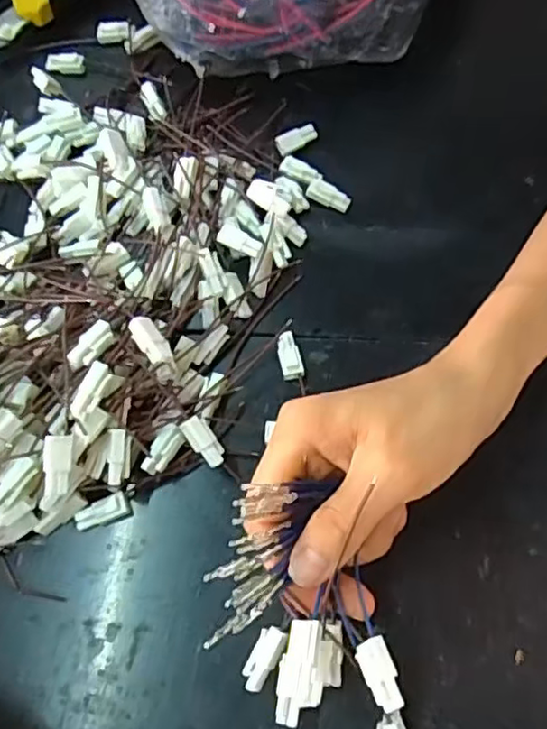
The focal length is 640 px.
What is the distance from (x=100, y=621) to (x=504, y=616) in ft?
0.588

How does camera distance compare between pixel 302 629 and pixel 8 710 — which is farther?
pixel 8 710

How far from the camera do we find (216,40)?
38.1 cm

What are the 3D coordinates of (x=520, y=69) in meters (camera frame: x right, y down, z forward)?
(0.260, -0.311, 0.660)

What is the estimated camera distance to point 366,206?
36.7cm

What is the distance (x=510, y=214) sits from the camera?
1.206 feet

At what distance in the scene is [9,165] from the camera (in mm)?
375

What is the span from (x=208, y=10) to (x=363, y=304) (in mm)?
194

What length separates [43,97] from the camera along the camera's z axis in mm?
405

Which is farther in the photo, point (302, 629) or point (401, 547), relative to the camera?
point (401, 547)

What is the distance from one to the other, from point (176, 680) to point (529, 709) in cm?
14.8

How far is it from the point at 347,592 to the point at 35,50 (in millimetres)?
400

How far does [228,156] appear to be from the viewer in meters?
0.377

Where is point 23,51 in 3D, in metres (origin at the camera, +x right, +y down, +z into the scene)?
(-0.168, -0.211, 0.432)

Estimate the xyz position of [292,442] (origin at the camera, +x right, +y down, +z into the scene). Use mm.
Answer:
(8, 30, 250)

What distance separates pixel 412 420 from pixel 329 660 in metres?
0.097

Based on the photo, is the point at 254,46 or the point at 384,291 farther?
the point at 254,46

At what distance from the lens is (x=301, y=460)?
25.0 cm

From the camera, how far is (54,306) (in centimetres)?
32.5

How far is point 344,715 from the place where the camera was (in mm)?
267

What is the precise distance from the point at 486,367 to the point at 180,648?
0.178m

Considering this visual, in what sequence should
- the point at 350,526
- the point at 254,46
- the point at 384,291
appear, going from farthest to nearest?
the point at 254,46 → the point at 384,291 → the point at 350,526

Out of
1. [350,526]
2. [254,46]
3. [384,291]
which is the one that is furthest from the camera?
[254,46]
